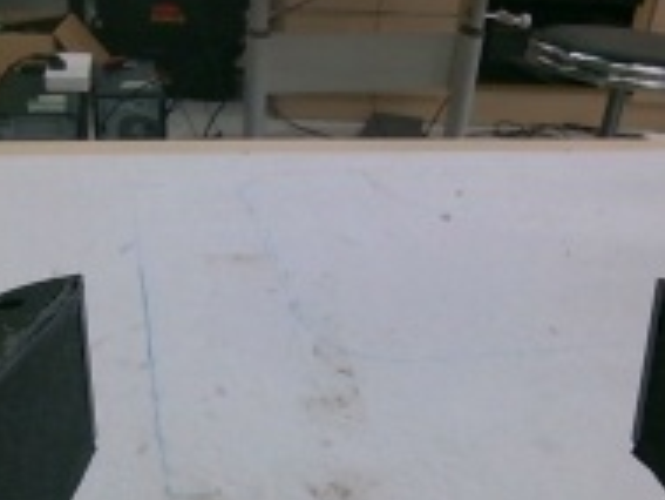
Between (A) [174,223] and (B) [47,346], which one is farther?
(A) [174,223]

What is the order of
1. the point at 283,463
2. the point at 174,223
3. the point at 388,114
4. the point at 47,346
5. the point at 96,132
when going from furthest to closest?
the point at 388,114
the point at 96,132
the point at 174,223
the point at 283,463
the point at 47,346

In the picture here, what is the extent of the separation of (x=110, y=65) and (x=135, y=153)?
1.48 m

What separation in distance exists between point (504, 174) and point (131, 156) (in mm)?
205

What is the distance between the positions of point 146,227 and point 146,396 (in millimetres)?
122

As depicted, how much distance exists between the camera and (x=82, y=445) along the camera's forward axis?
0.312 ft

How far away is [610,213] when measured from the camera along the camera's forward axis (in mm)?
395

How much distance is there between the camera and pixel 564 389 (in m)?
0.25

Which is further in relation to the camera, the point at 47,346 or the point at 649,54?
the point at 649,54

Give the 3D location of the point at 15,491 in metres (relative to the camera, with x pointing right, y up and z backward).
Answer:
(-0.032, -0.025, -0.075)

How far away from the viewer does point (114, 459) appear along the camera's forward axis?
0.20 m

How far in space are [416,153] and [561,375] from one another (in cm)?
21.7

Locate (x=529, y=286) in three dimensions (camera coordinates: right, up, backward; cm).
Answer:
(7.9, -1.5, -31.4)

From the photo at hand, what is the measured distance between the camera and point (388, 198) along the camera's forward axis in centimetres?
38.6

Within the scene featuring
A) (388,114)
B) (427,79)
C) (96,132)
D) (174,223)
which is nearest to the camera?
(174,223)

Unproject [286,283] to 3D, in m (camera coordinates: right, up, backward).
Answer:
(-0.018, -0.013, -0.297)

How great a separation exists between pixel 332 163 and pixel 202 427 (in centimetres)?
23.4

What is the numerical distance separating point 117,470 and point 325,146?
332 millimetres

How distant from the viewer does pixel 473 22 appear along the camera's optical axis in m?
1.98

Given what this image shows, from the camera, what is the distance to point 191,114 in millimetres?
2632

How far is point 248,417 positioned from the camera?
0.728ft

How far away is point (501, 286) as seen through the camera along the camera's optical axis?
311mm

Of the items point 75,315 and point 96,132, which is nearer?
point 75,315
